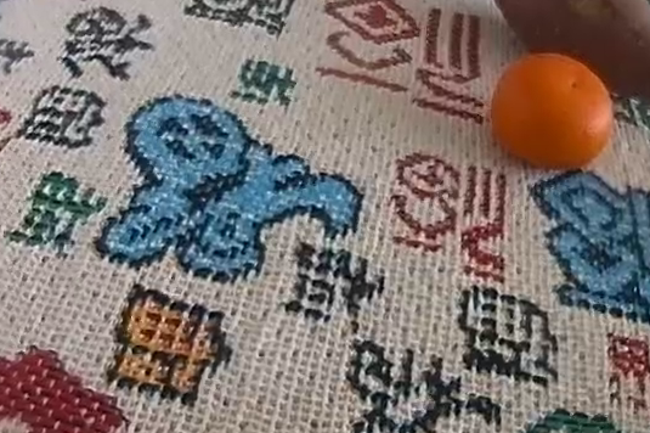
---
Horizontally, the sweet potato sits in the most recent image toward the right.
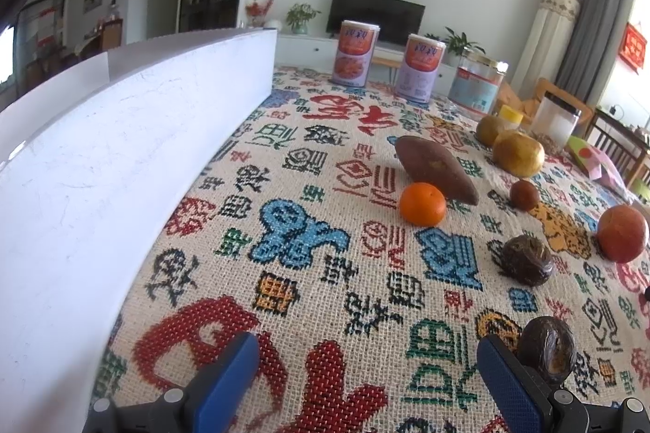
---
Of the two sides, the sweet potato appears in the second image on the right.
